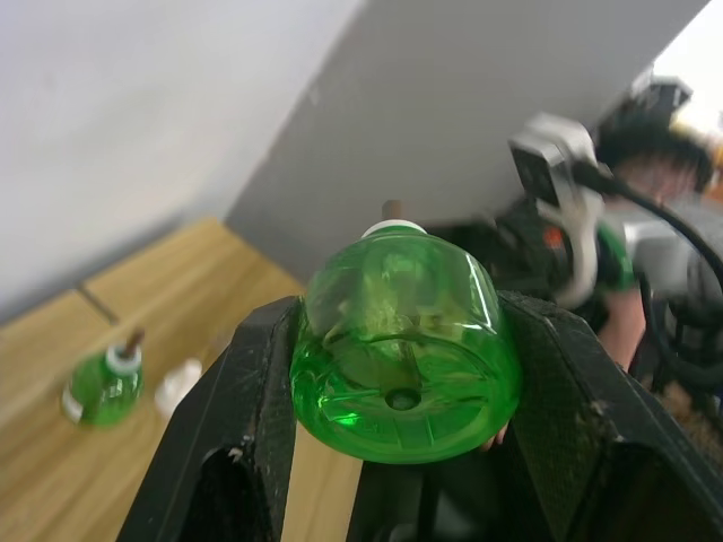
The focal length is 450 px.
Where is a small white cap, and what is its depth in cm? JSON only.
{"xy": [182, 378], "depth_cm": 31.8}
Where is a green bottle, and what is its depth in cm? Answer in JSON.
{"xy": [404, 367], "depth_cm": 8.0}
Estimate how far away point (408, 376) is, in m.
0.082
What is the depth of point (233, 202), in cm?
74.0
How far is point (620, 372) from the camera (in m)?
0.065
